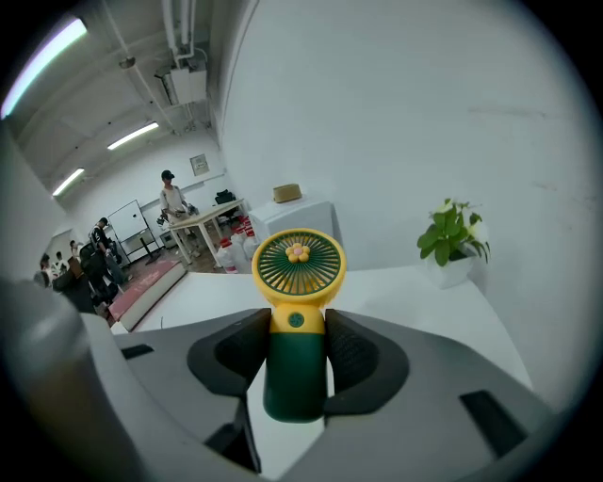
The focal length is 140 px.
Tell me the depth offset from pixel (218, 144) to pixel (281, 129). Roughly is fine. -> -2.91 m.
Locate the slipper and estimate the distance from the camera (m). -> Not in frame.
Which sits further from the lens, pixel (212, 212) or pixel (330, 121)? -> Pixel (212, 212).
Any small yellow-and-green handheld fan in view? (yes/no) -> Yes.
